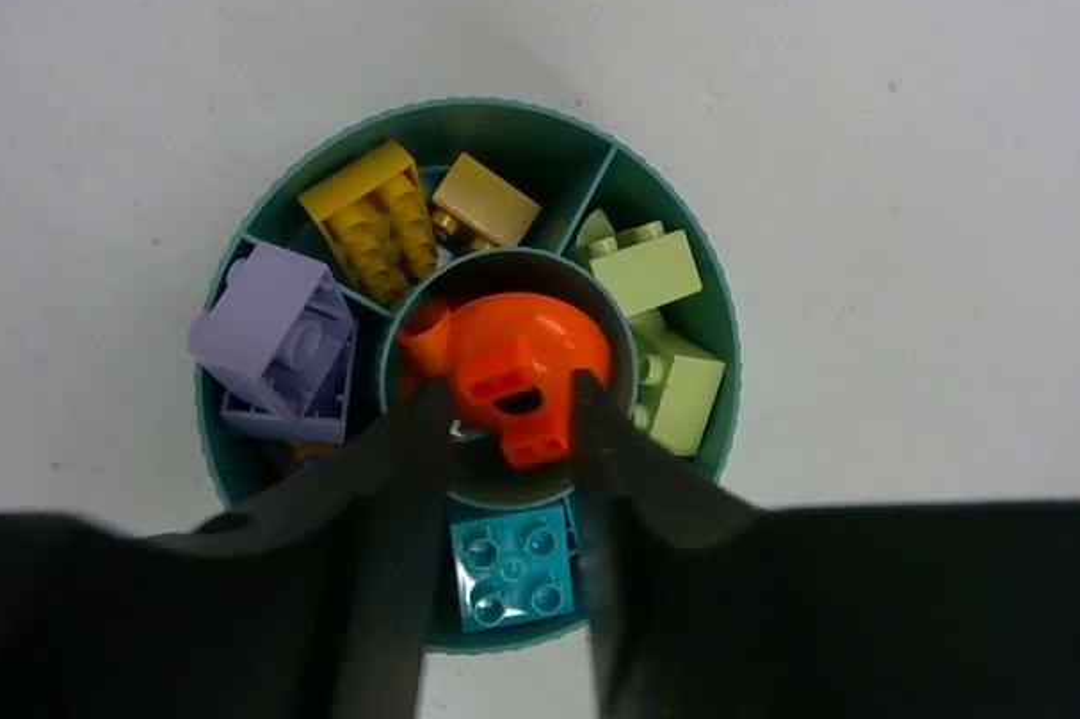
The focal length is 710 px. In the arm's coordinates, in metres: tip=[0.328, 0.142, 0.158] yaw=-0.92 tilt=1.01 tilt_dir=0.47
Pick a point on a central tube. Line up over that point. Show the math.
Central tube: pixel (495, 260)
Where the gripper would land: (511, 387)
Offset right in the picture ≈ 0.001 m
Offset up in the picture ≈ 0.029 m
Picture right, in the arm's axes = (cos(yaw), sin(yaw)) = (cos(-0.92), sin(-0.92)) = (0.606, -0.796)
Picture up, in the arm's axes = (-sin(yaw), cos(yaw)) = (0.796, 0.606)
Move = offset right × picture right + offset up × picture up = 0.001 × (0.606, -0.796) + 0.029 × (0.796, 0.606) = (0.024, 0.017) m
New position = tip + move = (0.328, 0.142) + (0.024, 0.017) = (0.352, 0.159) m
Length of the move = √(0.024² + 0.017²) = 0.029 m
Already lined up (within 0.02 m)? 0.029 ≥ 0.02, so no
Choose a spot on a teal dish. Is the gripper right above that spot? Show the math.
Teal dish: pixel (479, 111)
Where the gripper would land: (511, 387)
Offset right in the picture ≈ 0.002 m
Offset up in the picture ≈ 0.075 m
Picture right, in the arm's axes = (cos(yaw), sin(yaw)) = (cos(-0.92), sin(-0.92)) = (0.606, -0.796)
Picture up, in the arm's axes = (-sin(yaw), cos(yaw)) = (0.796, 0.606)
Move = offset right × picture right + offset up × picture up = 0.002 × (0.606, -0.796) + 0.075 × (0.796, 0.606) = (0.061, 0.044) m
New position = tip + move = (0.328, 0.142) + (0.061, 0.044) = (0.389, 0.186) m
Length of the move = √(0.061² + 0.044²) = 0.075 m
Lined up (within 0.02 m)? 0.075 ≥ 0.02, so no
